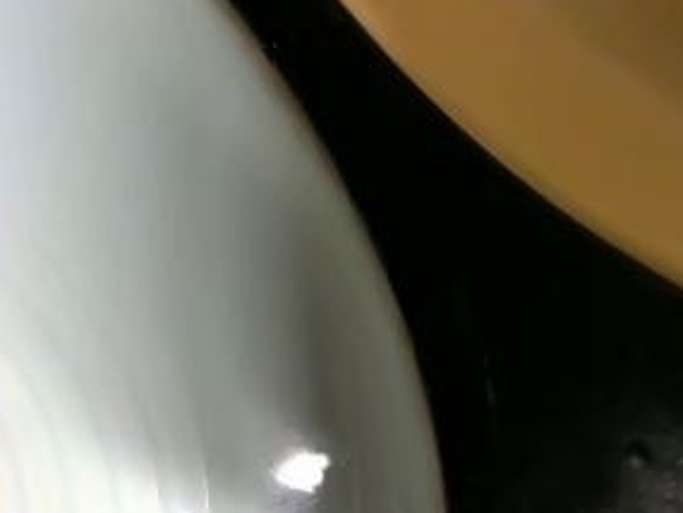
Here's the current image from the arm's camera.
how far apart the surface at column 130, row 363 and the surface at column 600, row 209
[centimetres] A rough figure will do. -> That's roughly 7 centimetres.
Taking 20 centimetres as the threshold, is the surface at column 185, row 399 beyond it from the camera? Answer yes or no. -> No
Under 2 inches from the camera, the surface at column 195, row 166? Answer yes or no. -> No
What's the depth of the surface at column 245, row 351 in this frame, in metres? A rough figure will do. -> 0.10 metres.
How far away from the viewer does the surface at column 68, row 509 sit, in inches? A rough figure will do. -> It's roughly 4 inches from the lens.
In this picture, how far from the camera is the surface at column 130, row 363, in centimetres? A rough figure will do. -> Around 10 centimetres.
